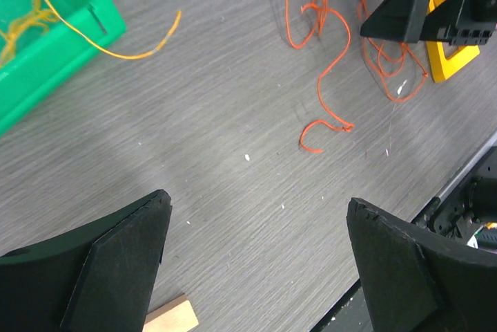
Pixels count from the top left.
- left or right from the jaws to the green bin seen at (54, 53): Left
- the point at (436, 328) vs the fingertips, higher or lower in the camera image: Lower
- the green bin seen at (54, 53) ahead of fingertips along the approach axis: 93 millimeters
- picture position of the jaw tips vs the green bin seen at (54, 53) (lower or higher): Lower
